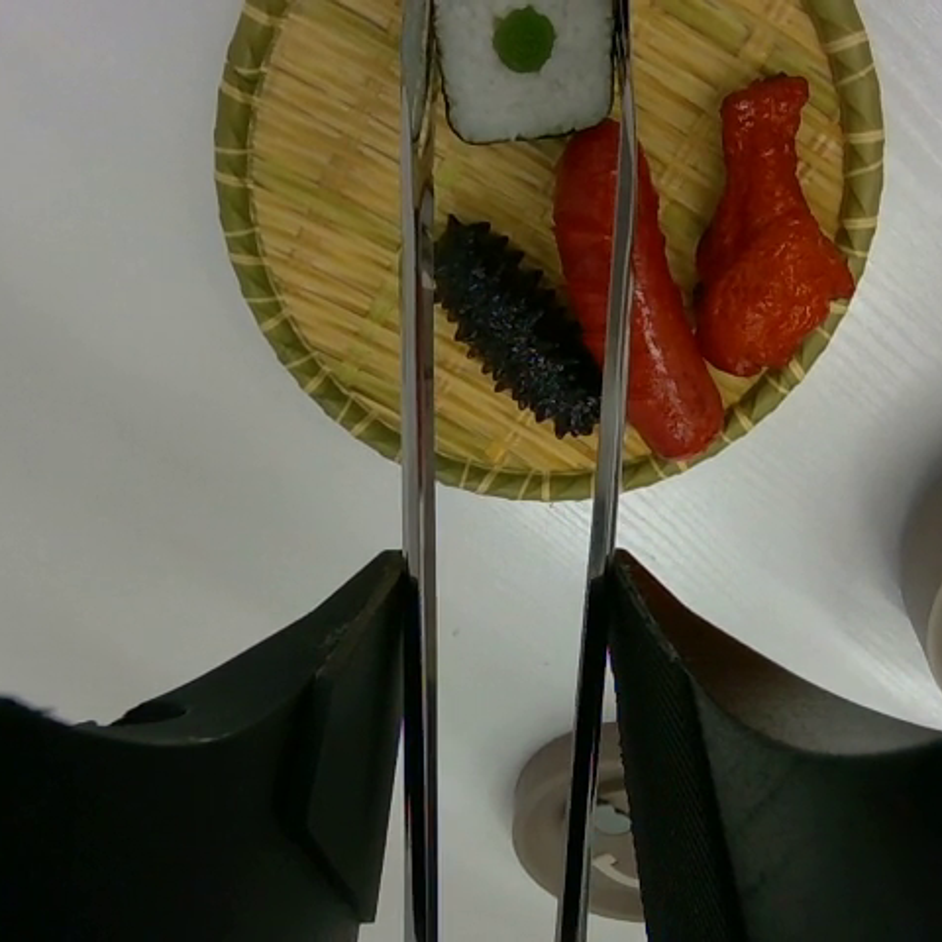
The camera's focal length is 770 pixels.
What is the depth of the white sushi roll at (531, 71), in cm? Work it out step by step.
True size ≈ 4.0 cm
Opposite edges: (442, 71), (611, 71)
Size in pixels = 611 − 442 = 169 px
Depth = focal length × true size ÷ size in pixels = 770 × 4.0 ÷ 169 = 18.2 cm
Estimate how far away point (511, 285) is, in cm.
21.5
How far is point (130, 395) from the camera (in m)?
0.28
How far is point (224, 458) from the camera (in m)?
0.28
